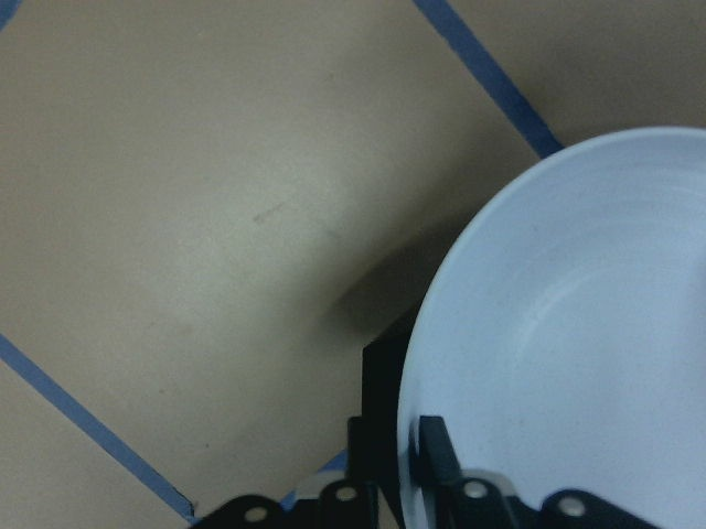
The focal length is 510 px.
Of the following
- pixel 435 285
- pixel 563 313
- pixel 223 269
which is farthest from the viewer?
pixel 223 269

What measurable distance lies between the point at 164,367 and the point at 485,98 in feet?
0.583

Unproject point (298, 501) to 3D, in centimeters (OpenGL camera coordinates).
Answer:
(-1.2, -5.0, -10.9)

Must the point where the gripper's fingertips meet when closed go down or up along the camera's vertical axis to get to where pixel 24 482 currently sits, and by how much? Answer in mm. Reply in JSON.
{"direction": "down", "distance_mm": 46}

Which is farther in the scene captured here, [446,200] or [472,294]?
[446,200]

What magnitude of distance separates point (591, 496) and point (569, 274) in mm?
99

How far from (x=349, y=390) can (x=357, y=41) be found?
0.146 m

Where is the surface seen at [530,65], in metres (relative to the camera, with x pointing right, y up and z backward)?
(0.067, 0.077, -0.196)

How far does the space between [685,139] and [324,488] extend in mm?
155

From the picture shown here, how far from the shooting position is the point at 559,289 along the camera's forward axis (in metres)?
0.192

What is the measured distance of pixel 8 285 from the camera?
0.221 m

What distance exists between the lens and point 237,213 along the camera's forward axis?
0.212m

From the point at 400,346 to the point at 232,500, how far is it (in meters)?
0.121

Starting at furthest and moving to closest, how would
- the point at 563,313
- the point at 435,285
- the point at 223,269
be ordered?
the point at 223,269, the point at 563,313, the point at 435,285

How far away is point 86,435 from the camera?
0.780 ft

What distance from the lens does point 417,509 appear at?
0.108 metres

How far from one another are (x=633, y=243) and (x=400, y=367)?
103 millimetres

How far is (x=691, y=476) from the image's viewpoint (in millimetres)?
201

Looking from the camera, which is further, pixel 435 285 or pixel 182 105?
pixel 182 105

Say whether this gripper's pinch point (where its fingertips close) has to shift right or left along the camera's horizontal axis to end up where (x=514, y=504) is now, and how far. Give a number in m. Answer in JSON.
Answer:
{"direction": "right", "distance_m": 0.021}

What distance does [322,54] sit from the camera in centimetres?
19.7

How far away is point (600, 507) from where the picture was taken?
104 millimetres

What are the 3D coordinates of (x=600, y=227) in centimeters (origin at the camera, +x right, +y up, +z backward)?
(8.8, 1.4, -18.4)

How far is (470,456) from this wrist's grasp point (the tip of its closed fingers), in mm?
40

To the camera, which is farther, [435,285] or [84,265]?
[84,265]

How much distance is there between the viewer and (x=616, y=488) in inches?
7.92

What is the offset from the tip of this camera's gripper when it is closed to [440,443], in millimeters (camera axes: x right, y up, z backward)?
(10, 11, 26)
